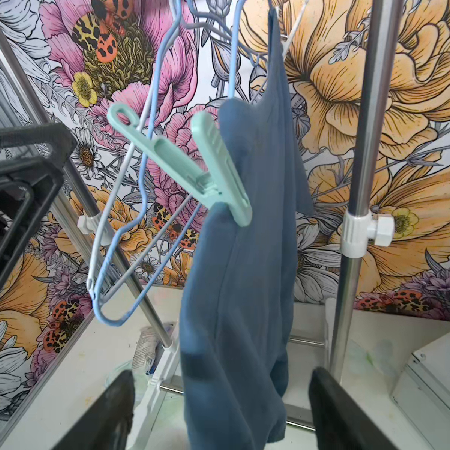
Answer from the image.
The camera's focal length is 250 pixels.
Q: Is the mint green clothespin less than 6 inches away from the gripper tips or not?
A: yes
